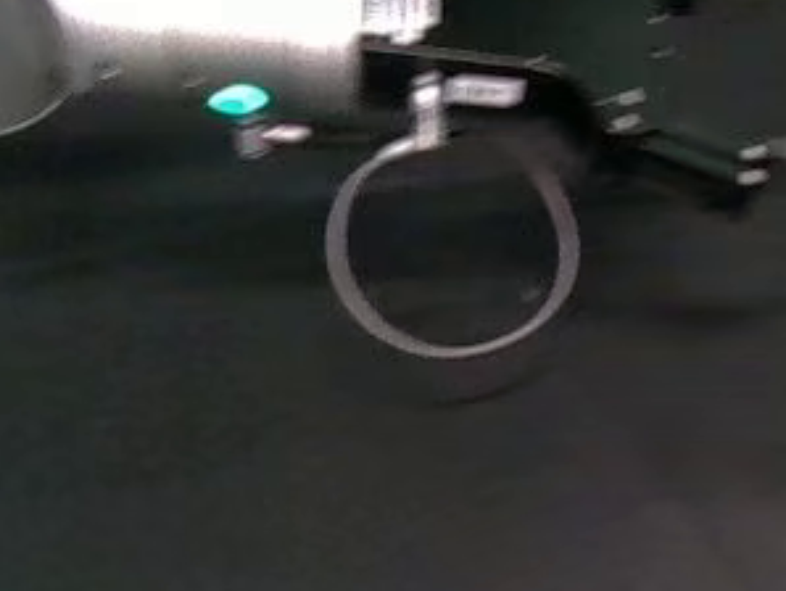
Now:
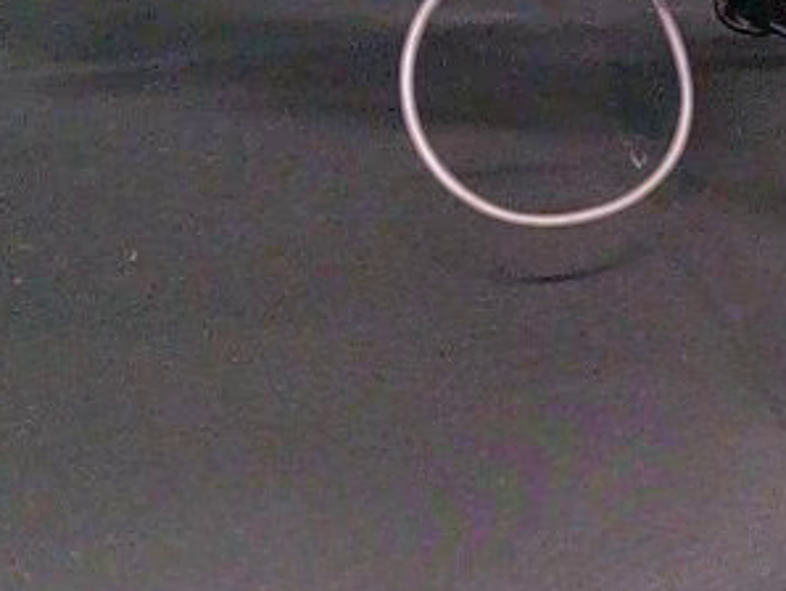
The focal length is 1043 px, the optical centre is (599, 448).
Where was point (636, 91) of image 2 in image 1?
[528, 235]
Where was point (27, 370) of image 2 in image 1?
[21, 530]
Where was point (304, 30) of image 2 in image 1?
[224, 212]
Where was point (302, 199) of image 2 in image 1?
[244, 357]
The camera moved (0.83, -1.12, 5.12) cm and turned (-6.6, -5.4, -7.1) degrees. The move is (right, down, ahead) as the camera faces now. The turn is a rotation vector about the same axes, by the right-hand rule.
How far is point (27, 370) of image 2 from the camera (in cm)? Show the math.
Same point in image 1: (21, 530)
Lens distortion: small
Without the rotation = (21, 530) rotated by (6.6, 5.4, 7.1) degrees = (145, 346)
Disparity in x = 145 - 27 = 118 px
Pixels from centre = 145 - 599 = -454 px
Depth = (focal length × move right - pixels from centre × move ahead) / disparity = (1043 × 0.83 - (-454) × 5.12) / 118 = (865.69 - (-2324.48)) / 118 = 3190.17 / 118 = 27.0 cm
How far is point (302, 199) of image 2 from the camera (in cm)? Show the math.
Same point in image 1: (244, 357)
Lens distortion: small
Without the rotation = (244, 357) rotated by (6.6, 5.4, 7.1) degrees = (366, 201)
Disparity in x = 366 - 302 = 64 px
Pixels from centre = 366 - 599 = -233 px
Depth = (focal length × move right - pixels from centre × move ahead) / disparity = (1043 × 0.83 - (-233) × 5.12) / 64 = (865.69 - (-1192.96)) / 64 = 2058.65 / 64 = 32.2 cm
